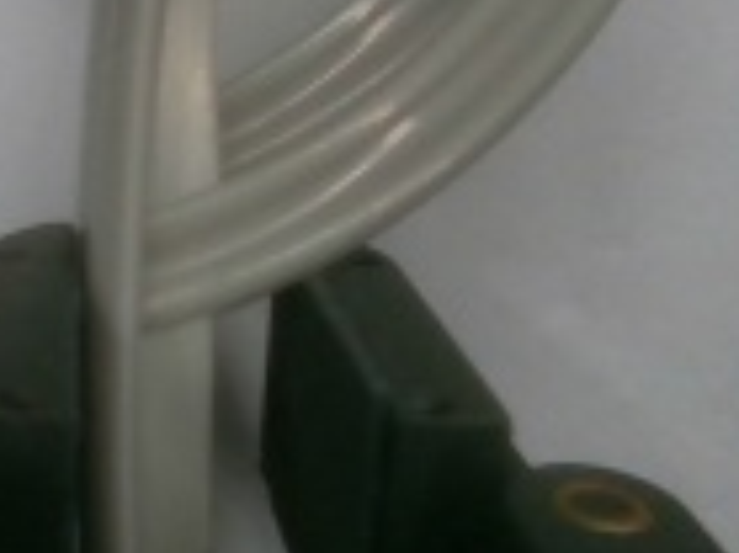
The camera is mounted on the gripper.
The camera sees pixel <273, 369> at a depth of 9.3 cm.
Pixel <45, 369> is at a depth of 7.2 cm.
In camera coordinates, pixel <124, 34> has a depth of 8.4 cm.
